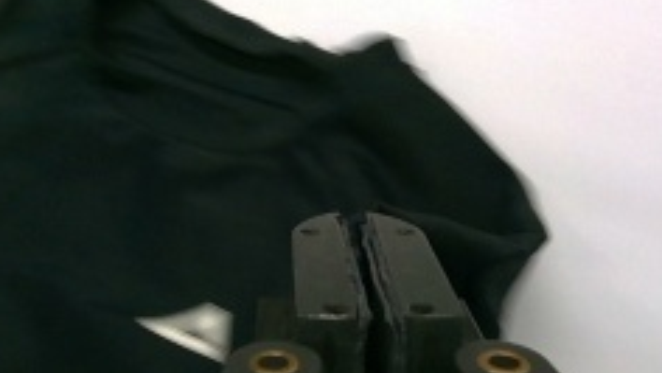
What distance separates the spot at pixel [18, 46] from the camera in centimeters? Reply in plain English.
It's about 25.2 cm away.
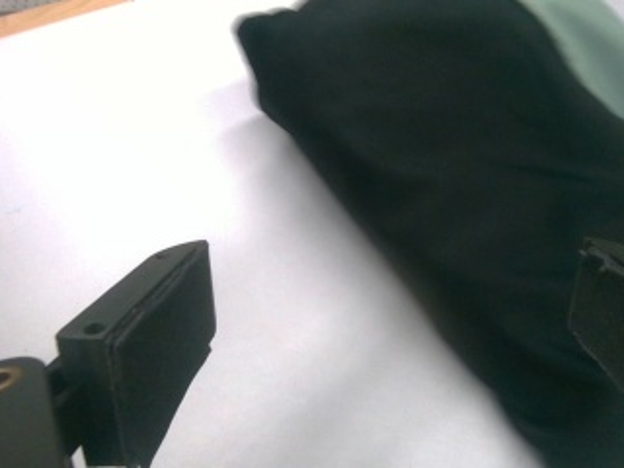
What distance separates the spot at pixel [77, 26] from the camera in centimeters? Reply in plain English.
It's about 34.1 cm away.
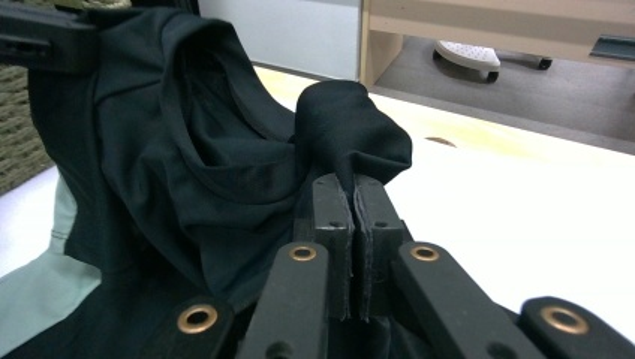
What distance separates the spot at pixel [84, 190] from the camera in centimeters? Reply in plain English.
It's about 19.1 cm away.
